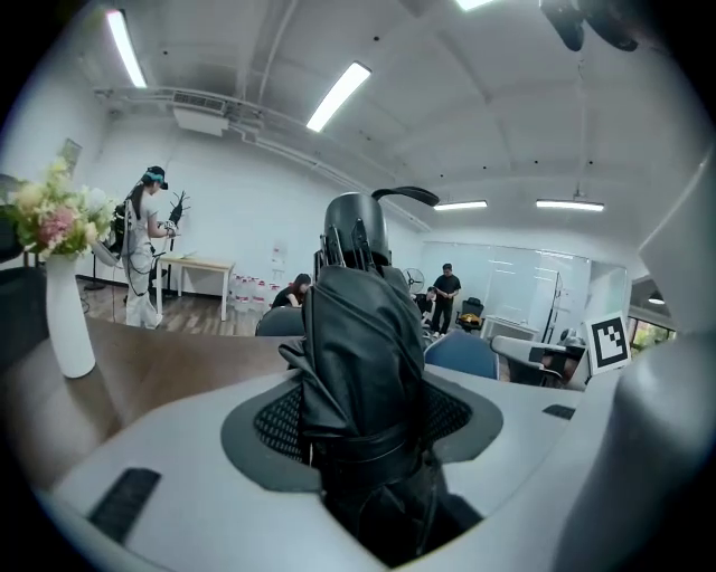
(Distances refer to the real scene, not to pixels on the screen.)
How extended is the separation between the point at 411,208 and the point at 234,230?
13.383 feet

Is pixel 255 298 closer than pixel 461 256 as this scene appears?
Yes

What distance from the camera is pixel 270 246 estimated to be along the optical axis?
8.755ft

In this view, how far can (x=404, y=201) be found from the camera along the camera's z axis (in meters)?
4.065

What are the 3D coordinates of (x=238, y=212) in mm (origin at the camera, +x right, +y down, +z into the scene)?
(-1929, -1156, 2277)

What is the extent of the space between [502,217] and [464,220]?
96.0 centimetres

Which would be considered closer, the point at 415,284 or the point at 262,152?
the point at 262,152

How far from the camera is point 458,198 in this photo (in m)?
3.680

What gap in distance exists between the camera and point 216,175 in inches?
75.98

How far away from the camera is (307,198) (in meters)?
2.843

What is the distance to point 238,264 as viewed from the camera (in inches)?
95.99

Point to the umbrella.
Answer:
(358, 346)

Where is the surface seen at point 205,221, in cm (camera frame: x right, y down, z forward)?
(-238.8, -97.9, 201.4)

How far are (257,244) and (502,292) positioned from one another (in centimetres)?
487.9

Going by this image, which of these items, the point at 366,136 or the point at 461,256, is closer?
the point at 366,136

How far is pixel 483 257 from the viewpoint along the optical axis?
3.425 meters

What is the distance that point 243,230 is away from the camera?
237.9 centimetres

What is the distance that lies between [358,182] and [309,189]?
91.6cm
